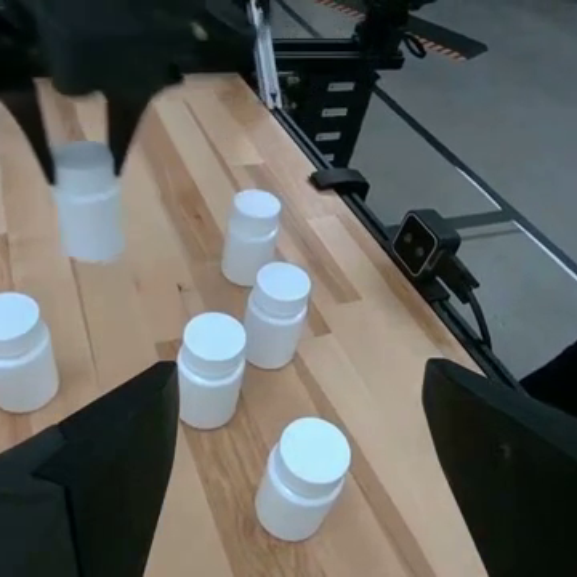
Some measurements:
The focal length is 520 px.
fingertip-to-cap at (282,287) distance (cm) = 22.4
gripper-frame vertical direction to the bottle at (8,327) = down
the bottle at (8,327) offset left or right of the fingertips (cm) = 14.6 to the left
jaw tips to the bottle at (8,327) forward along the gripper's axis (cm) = 15.8
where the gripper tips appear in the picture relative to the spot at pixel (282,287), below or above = below
